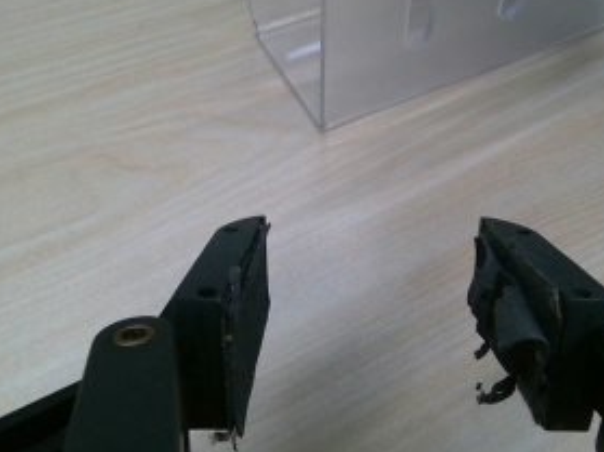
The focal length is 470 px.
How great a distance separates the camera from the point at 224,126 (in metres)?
0.19

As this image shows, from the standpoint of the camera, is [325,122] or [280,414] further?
[325,122]

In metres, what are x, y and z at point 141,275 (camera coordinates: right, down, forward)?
(-0.053, 0.017, 0.160)

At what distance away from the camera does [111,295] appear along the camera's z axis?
0.16m

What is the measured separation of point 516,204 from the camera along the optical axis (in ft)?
0.55

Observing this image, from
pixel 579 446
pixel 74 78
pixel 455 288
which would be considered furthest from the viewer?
pixel 74 78

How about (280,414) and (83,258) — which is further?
(83,258)

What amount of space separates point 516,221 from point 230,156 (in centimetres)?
10.9

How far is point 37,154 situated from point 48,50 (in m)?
0.06

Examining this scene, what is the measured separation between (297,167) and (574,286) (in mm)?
121

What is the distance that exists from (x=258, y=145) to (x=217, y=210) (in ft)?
0.11

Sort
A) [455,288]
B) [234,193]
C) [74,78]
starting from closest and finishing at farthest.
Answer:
[455,288] → [234,193] → [74,78]

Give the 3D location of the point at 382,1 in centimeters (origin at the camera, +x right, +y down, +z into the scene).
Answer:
(2.5, -6.9, 14.4)

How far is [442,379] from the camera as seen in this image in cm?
13.5

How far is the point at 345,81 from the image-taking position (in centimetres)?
16.8

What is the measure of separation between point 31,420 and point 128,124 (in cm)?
14.7

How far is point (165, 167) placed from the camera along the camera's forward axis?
0.598 feet

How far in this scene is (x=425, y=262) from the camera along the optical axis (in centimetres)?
15.7

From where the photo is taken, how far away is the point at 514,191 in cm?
16.9

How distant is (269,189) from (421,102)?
0.248ft

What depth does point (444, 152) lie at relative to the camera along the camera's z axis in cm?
18.1

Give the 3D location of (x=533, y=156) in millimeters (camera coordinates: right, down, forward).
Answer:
(90, -27, 176)
